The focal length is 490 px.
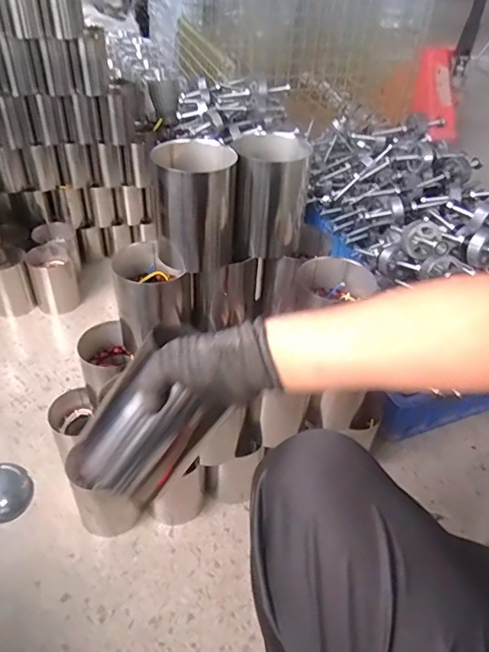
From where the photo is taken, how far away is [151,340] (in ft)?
1.608

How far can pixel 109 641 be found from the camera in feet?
2.547

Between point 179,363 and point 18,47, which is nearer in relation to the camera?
point 179,363

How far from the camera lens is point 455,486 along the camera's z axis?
1030mm

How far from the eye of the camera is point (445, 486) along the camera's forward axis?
102.8 centimetres

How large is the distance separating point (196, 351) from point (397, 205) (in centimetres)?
101.1

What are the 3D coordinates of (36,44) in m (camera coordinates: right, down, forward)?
(-0.505, -0.684, 1.190)

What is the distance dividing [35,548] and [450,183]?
1.281m

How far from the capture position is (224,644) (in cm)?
78.4

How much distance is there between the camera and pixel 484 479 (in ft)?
3.421

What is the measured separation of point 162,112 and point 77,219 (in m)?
0.499

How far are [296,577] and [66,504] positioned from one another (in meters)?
0.657

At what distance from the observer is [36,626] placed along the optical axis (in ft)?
2.581

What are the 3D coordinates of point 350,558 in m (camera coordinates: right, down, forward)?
(0.091, 0.199, 0.419)

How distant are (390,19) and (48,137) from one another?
5.288 ft

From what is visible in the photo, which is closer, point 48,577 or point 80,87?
point 48,577

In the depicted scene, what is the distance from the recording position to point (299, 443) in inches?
18.78

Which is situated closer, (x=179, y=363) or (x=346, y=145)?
(x=179, y=363)

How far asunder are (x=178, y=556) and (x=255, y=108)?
1211 millimetres

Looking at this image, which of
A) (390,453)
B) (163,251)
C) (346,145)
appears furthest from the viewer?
(346,145)

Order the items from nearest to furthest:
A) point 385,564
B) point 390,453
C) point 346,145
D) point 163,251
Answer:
point 385,564, point 163,251, point 390,453, point 346,145

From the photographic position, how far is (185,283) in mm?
788

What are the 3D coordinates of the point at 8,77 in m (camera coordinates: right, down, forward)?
(-0.590, -0.622, 1.225)
